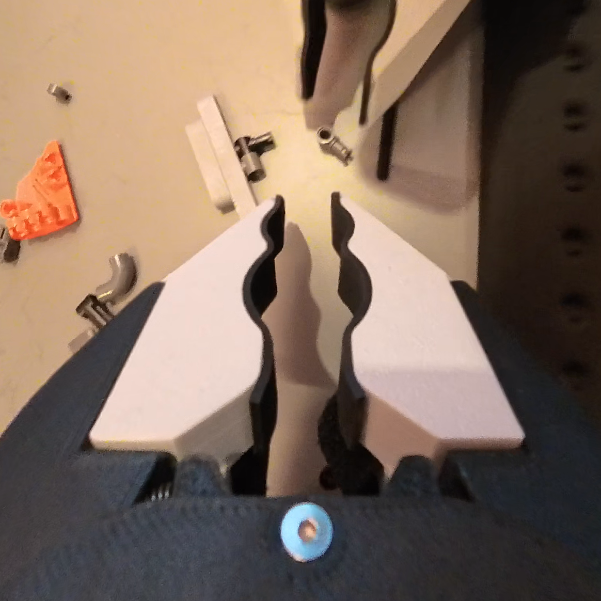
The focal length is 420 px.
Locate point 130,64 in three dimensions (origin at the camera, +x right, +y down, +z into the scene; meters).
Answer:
(-0.077, -0.108, 0.177)

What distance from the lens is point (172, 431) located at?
6.8 centimetres

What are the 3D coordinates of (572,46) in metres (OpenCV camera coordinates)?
(0.096, -0.090, 0.132)

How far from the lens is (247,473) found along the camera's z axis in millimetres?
169

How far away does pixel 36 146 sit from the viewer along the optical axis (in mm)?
183

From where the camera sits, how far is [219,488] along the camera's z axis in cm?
6.1

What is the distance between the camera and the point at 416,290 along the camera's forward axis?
0.092 m

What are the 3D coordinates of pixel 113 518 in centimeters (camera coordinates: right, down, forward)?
(-2.2, 2.6, 5.5)

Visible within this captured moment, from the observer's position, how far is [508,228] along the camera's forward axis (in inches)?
5.62

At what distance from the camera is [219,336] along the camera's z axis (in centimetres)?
8.3

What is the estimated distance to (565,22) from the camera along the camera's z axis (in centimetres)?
13.2

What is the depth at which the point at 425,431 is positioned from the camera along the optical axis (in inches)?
2.63
